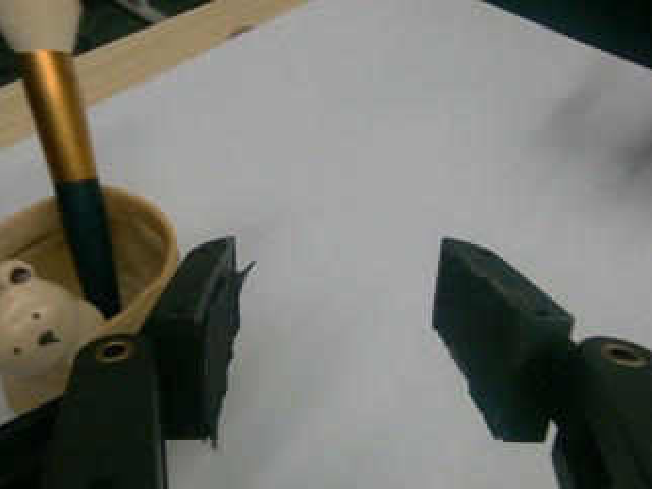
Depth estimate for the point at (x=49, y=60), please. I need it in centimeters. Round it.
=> ~15 cm
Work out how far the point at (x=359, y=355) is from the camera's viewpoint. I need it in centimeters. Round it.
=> ~24 cm
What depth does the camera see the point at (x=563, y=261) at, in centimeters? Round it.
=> ~30 cm
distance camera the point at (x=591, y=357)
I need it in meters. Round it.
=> ~0.07 m
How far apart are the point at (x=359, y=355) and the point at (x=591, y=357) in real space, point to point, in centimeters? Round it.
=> ~18 cm
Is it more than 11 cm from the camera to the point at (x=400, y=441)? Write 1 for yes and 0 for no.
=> 1
